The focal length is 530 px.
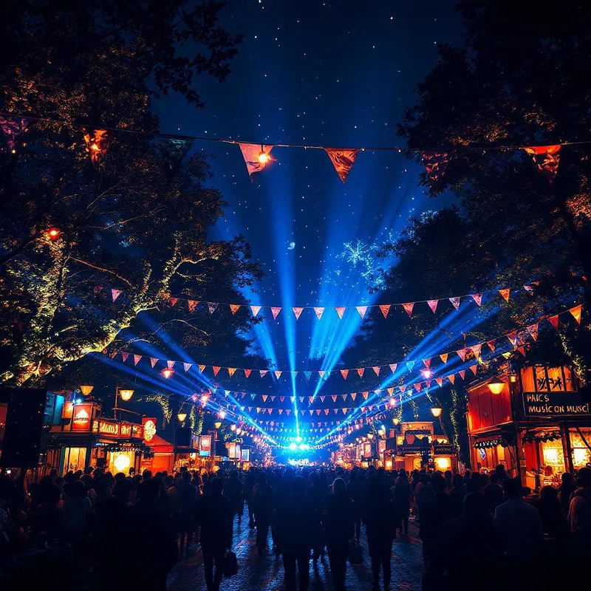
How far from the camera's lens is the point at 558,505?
8500 mm

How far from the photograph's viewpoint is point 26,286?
19391mm

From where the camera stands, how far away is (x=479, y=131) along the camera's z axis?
49.1ft

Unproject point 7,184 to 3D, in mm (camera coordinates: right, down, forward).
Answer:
(-7629, -2948, 14062)

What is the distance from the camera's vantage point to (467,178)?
1695 centimetres

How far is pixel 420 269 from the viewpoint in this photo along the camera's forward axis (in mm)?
38750

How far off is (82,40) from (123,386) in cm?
2377

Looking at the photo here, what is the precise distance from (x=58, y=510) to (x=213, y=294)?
29.4m

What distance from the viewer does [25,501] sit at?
16.7m

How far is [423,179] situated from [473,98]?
3.05 metres

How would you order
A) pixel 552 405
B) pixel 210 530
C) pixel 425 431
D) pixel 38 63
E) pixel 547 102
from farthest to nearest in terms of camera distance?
pixel 425 431, pixel 552 405, pixel 547 102, pixel 38 63, pixel 210 530

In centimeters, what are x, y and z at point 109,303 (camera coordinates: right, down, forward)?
(-984, 45, 2809)

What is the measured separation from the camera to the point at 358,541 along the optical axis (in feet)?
55.3

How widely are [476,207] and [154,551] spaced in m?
17.0

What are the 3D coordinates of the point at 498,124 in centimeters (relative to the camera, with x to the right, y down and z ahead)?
(566, -477, 1480)

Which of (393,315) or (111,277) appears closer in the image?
(111,277)

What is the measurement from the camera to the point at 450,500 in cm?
820

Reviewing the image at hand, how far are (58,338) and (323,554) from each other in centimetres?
1190

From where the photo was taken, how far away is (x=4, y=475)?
1773 centimetres

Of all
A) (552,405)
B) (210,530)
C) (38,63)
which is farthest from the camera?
(552,405)

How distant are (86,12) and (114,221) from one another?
11.2 meters

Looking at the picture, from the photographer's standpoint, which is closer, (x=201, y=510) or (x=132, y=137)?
(x=201, y=510)

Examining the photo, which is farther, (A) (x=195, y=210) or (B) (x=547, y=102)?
(A) (x=195, y=210)
